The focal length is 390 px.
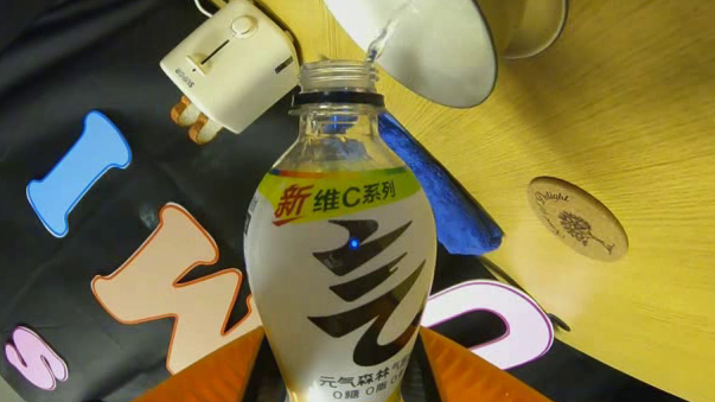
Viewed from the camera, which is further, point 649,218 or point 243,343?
point 649,218

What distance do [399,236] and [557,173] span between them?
18.4 cm

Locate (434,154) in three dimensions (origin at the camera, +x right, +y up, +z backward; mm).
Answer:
(83, 56, -397)

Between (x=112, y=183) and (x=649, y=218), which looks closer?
(x=649, y=218)

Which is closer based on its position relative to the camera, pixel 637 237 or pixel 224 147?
pixel 637 237

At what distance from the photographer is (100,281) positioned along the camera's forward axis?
0.658 meters

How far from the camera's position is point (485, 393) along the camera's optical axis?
0.293 feet

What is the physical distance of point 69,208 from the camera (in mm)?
664

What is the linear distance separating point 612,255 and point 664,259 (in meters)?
0.058

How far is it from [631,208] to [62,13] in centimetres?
102.2

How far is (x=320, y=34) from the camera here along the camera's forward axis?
0.364 m

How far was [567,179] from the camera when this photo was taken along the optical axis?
0.221m

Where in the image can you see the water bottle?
[342,291]

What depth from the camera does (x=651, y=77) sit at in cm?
10.5

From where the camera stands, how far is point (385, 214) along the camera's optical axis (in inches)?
3.59

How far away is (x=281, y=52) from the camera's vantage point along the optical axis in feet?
1.378

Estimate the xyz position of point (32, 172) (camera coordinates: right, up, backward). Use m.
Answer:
(-0.787, 0.063, -0.669)

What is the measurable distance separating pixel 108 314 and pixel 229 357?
0.761 m

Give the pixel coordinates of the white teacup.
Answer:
(406, 6)

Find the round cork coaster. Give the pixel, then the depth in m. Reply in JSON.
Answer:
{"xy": [576, 217], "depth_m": 0.250}
